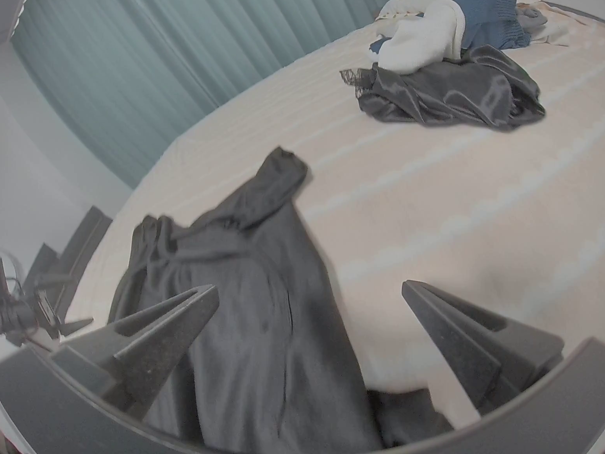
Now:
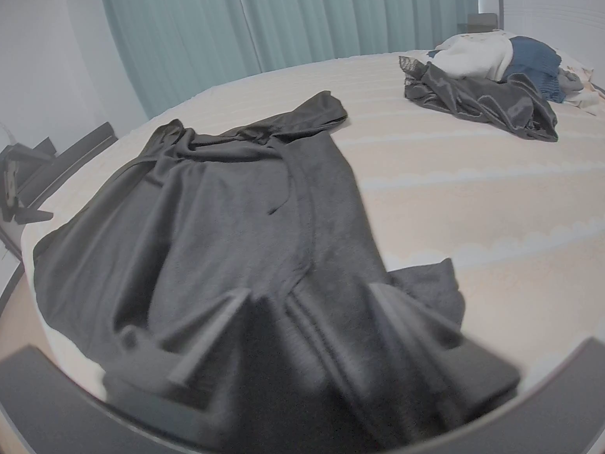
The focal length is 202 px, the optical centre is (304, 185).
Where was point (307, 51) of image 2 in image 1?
[251, 68]
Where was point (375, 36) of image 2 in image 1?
[312, 29]
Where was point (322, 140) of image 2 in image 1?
[287, 222]
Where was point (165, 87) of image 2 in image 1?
[133, 152]
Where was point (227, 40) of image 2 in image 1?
[172, 87]
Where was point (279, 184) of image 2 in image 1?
[261, 293]
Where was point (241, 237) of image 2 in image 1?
[247, 362]
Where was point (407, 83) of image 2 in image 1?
[359, 94]
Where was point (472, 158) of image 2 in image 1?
[453, 194]
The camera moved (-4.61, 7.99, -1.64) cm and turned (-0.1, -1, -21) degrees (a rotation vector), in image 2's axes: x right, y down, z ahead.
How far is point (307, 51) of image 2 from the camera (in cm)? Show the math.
Same point in image 1: (251, 68)
Lens distortion: too large to triangulate
Estimated depth ≈ 135.7 cm
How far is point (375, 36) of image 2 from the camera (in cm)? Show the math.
Same point in image 1: (312, 29)
Lens distortion: too large to triangulate
Estimated depth ≈ 118.7 cm
